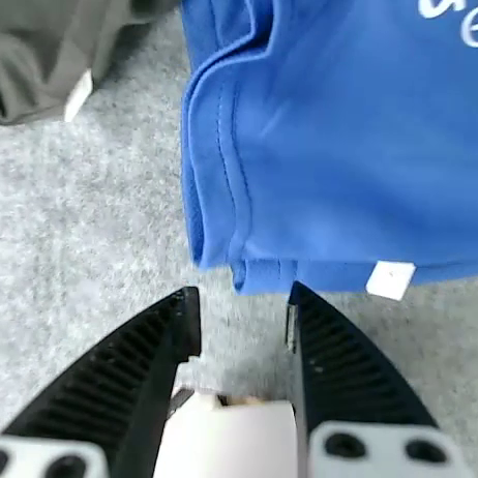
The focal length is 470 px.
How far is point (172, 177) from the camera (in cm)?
20.1
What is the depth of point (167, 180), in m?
0.202
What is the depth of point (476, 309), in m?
0.219
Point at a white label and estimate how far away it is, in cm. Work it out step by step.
Position in the image: (390, 279)
Endpoints: (371, 273), (410, 283)
Size in the image = √((410 − 371)² + (283 − 273)²) = 40 px
Physical size ≈ 1.8 cm
Distance = focal length × physical size ÷ size in the image = 470 × 1.8 ÷ 40 = 21.1 cm
